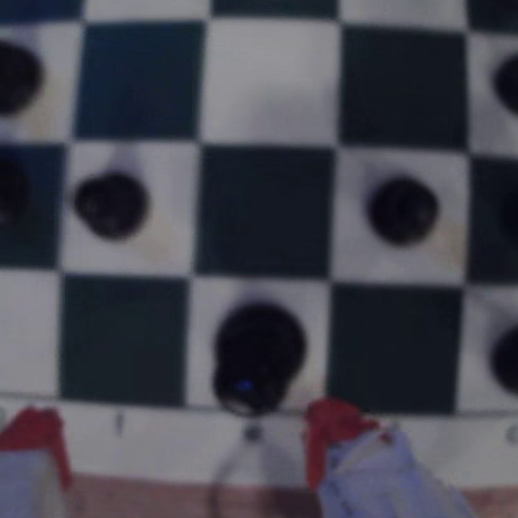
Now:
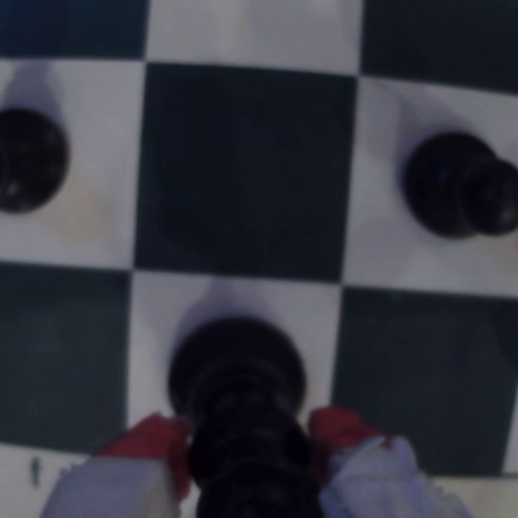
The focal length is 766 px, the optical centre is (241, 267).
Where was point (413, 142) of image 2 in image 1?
[375, 187]
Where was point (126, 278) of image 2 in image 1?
[186, 283]
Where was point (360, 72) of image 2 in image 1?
[338, 144]
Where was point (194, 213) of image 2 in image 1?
[232, 239]
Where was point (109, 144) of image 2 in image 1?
[177, 195]
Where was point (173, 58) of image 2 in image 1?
[216, 139]
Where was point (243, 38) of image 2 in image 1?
[260, 125]
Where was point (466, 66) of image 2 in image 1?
[405, 134]
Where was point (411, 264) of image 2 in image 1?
[376, 267]
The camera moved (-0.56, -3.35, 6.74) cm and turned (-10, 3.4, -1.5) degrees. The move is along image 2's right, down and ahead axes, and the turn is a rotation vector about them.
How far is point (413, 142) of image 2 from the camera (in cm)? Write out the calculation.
Same point in image 1: (375, 187)
Lens distortion: too large to triangulate
Depth by eye: about 12.8 cm
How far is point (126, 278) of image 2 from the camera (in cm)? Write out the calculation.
Same point in image 1: (186, 283)
Lens distortion: small
Corrected for the turn = (186, 283) rotated by (10, -3.4, 1.5) degrees = (140, 146)
Disparity in y = 146 - 278 = -132 px
Pixels from centre = 146 - 267 = -121 px
Depth = (focal length * move down - pixels from centre * move ahead) / disparity = (766 * (-3.35) - (-121) * 6.74) / (-132) = (-2566.1 - (-815.54)) / (-132) = -1750.56 / (-132) = 13.3 cm
